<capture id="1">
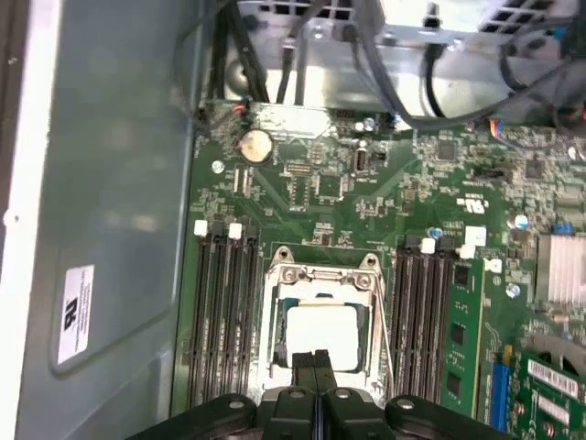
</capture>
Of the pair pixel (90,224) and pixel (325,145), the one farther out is pixel (325,145).
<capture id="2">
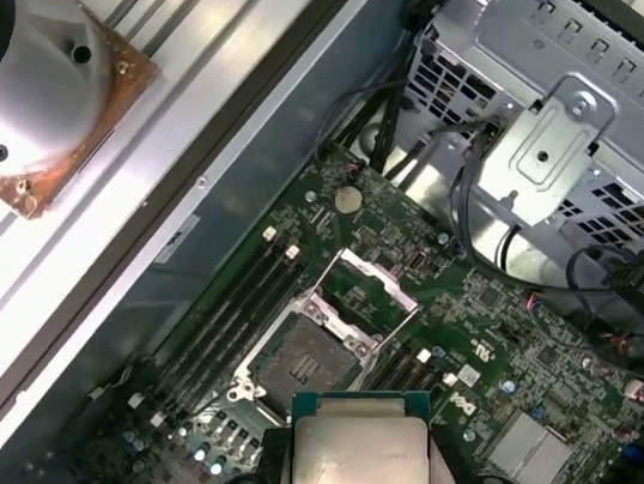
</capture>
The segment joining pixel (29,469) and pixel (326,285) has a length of 21.0 cm.
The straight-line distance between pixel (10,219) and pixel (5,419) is 23.8 cm.
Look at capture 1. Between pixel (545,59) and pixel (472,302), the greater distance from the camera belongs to pixel (545,59).
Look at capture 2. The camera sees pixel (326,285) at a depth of 34.3 cm.
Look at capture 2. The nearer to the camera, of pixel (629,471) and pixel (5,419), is pixel (5,419).
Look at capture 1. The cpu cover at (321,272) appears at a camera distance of 22.5 cm.
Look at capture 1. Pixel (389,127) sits 23.2 cm from the camera.
